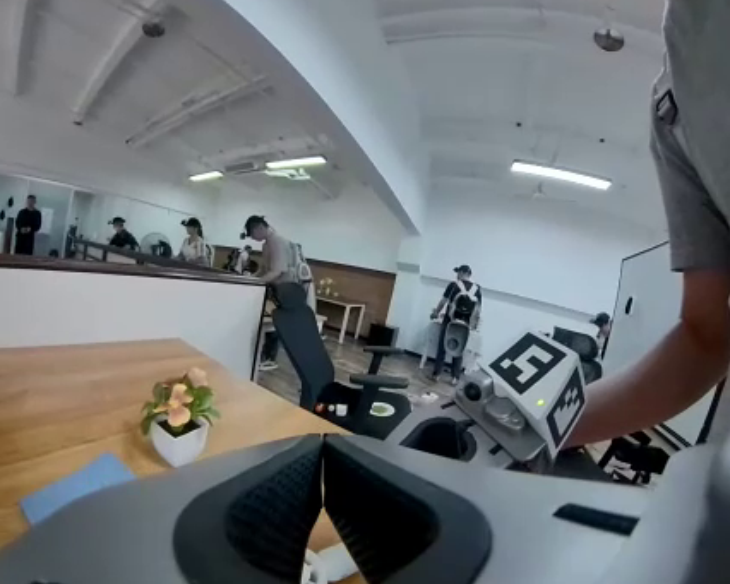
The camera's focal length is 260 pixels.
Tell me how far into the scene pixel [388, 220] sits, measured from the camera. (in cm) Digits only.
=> 476.0
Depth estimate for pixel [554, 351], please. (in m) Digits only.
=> 0.195
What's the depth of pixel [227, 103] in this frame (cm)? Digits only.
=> 308.9
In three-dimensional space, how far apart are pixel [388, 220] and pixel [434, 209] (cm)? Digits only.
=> 84.9
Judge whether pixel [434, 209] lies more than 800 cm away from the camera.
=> No
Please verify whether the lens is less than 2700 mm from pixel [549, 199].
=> No
